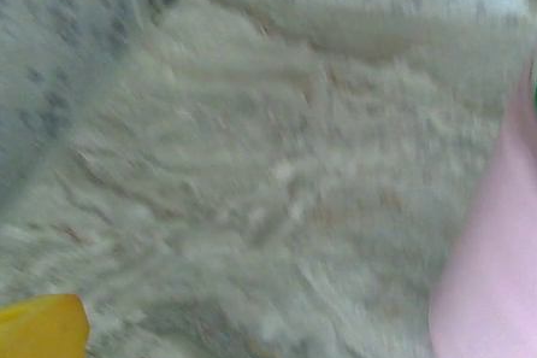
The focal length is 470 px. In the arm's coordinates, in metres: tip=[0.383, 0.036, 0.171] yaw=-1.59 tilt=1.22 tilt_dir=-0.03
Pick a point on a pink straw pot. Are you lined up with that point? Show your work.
Pink straw pot: pixel (524, 321)
Where the gripper would land, going straight down: below the picture
Offset right in the picture ≈ 0.072 m
Offset up in the picture ≈ 0.029 m
Picture right, in the arm's axes = (cos(yaw), sin(yaw)) = (cos(-1.59), sin(-1.59)) = (-0.019, -1.000)
Picture up, in the arm's axes = (-sin(yaw), cos(yaw)) = (1.000, -0.019)
Move = offset right * picture right + offset up * picture up = 0.072 * (-0.019, -1.000) + 0.029 * (1.000, -0.019) = (0.028, -0.073) m
Goal = tip + move = (0.383, 0.036) + (0.028, -0.073) = (0.411, -0.037) m
Length of the move = sqrt(0.028^2 + (-0.073)^2) = 0.078 m
Lined up (within 0.02 m)? 0.078 >= 0.02, so no
